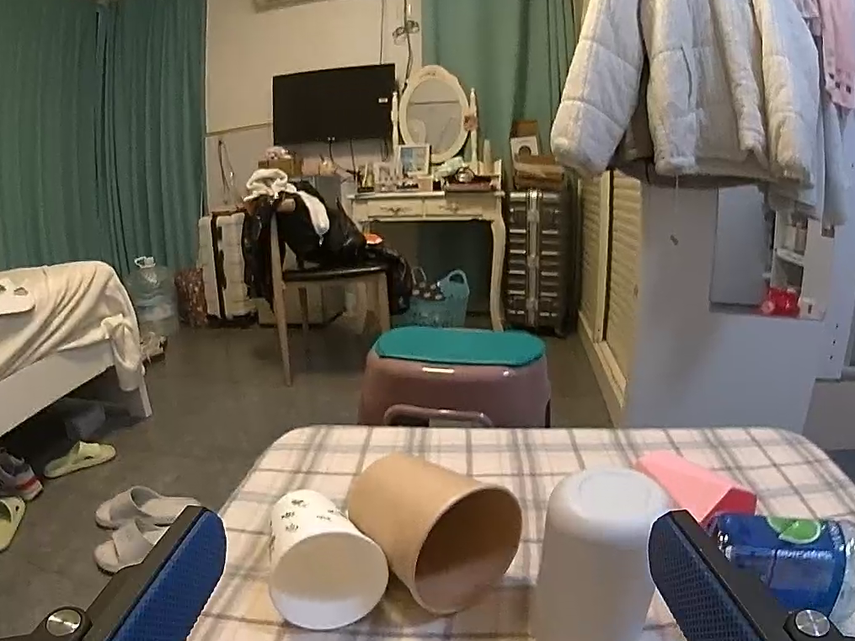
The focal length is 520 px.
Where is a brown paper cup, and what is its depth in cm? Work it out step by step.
Position in the image: (476, 520)
Edges: (389, 455), (494, 585)
Size in the image = √((494 - 389)² + (585 - 455)²) = 167 px
Actual size ≈ 11.3 cm
Depth = focal length · actual size / size in the image = 520 · 11.3 / 167 = 35.2 cm
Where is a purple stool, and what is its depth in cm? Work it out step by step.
Position in the image: (466, 376)
Edges: (364, 375), (548, 378)
Size in the image = √((548 - 364)² + (378 - 375)²) = 184 px
Actual size ≈ 32.3 cm
Depth = focal length · actual size / size in the image = 520 · 32.3 / 184 = 91.3 cm
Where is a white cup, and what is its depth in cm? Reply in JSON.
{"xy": [330, 574], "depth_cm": 28.5}
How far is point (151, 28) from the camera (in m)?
2.654
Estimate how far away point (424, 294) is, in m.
2.133
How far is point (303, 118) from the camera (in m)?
2.671
